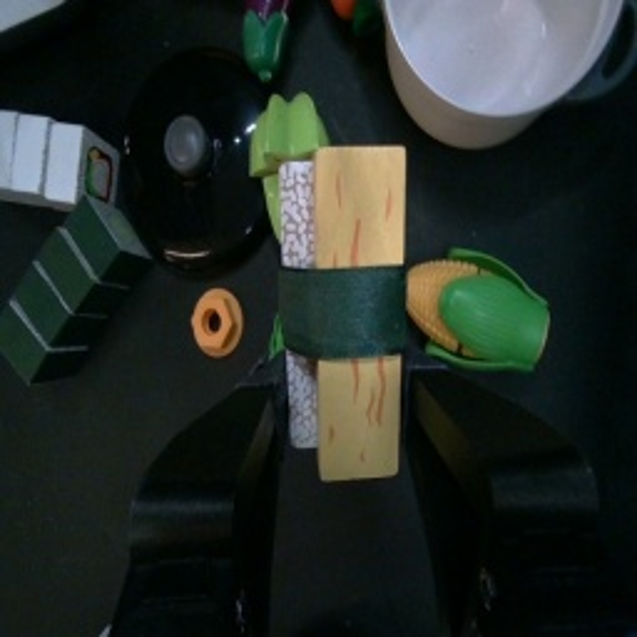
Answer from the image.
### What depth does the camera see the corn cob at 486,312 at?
7.7 inches

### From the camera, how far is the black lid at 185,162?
8.9 inches

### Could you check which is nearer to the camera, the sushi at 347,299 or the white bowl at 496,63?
the sushi

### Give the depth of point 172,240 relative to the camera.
9.7 inches

